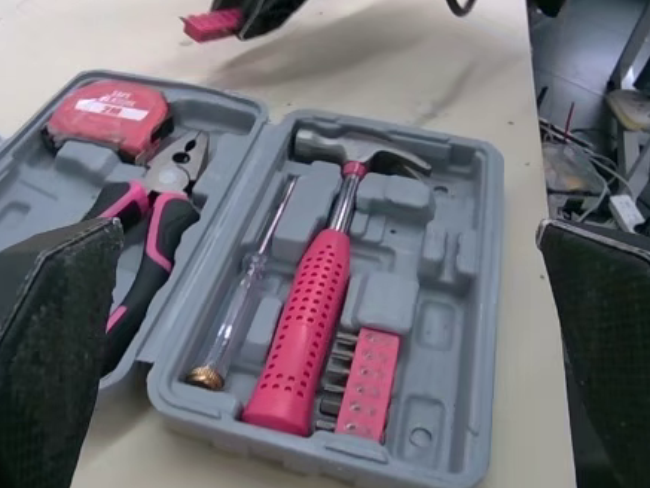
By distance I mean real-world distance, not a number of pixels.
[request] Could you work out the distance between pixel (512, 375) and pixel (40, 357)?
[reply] around 199 mm
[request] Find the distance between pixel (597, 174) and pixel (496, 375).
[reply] around 1160 mm
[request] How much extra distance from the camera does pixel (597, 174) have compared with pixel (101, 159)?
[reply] around 967 mm
